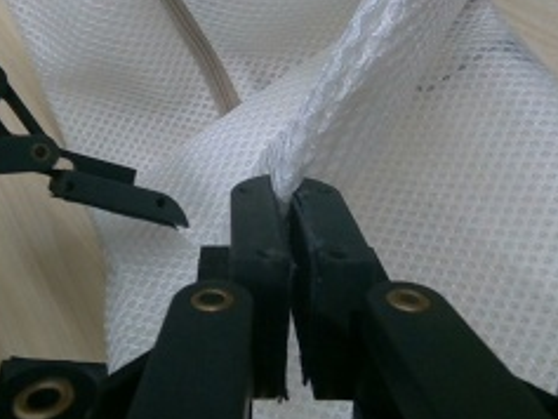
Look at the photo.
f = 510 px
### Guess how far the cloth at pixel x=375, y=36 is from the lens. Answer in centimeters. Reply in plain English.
It's about 9.7 centimeters away.

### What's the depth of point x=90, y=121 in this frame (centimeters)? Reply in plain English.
That's 20.3 centimeters.

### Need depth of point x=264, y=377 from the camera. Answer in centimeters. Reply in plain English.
Close to 7.7 centimeters.

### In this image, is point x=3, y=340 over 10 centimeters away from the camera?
Yes.

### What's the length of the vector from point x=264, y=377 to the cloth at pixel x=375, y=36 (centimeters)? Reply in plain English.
Just about 6.4 centimeters.

